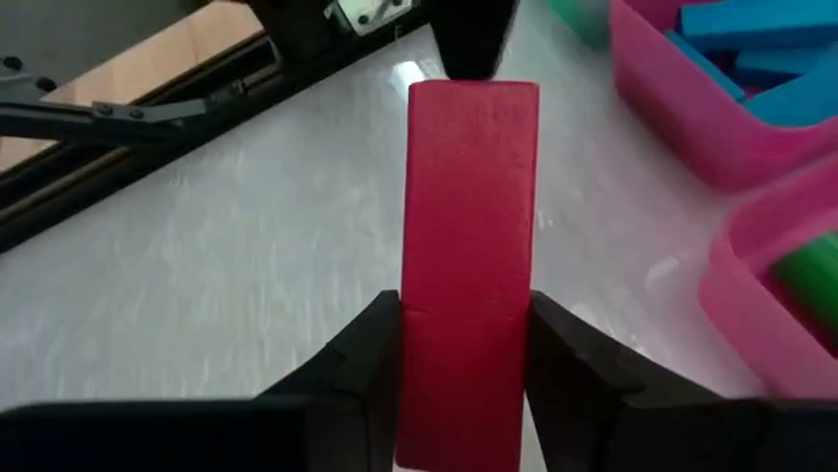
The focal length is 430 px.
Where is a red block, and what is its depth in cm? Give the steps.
Position in the image: (468, 262)
Opposite edges: (402, 273), (529, 278)
Size in pixels = sqrt((529 - 402)**2 + (278 - 273)**2) = 127 px
Actual size ~ 2.9 cm
Depth = focal length * actual size / size in pixels = 430 * 2.9 / 127 = 9.8 cm
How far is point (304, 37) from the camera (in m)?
0.326
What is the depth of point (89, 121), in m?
0.312
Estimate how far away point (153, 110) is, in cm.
33.3
